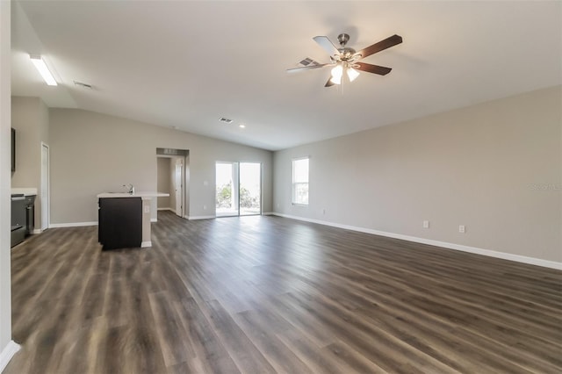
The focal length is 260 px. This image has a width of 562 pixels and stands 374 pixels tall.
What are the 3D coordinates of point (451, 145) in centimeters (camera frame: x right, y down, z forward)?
(302, -74, 466)

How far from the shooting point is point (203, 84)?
4473mm

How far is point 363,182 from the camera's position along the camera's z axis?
6.32 m

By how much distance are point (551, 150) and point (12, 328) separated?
20.5 feet

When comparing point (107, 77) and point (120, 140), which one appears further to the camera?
point (120, 140)

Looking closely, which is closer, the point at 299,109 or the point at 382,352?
the point at 382,352

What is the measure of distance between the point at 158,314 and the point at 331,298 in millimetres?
1604

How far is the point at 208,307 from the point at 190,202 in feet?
21.5

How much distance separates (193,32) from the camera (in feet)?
9.76

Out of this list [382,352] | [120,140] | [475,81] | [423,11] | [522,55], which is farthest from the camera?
[120,140]

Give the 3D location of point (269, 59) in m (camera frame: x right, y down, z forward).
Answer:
(-0.15, -1.67, 3.44)

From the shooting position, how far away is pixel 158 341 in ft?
6.18

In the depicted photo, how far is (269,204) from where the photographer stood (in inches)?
394

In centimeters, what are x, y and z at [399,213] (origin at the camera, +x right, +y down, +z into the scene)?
(249, 56, 551)

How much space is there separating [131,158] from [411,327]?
8.08m

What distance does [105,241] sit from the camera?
454 cm

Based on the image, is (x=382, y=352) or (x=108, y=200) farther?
(x=108, y=200)

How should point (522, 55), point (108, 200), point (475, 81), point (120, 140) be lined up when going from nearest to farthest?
point (522, 55) → point (475, 81) → point (108, 200) → point (120, 140)

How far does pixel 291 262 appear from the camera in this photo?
382cm

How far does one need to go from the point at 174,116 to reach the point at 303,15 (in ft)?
16.9

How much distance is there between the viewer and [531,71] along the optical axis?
10.7ft

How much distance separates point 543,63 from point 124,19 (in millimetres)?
4797

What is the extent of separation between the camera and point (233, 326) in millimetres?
2115
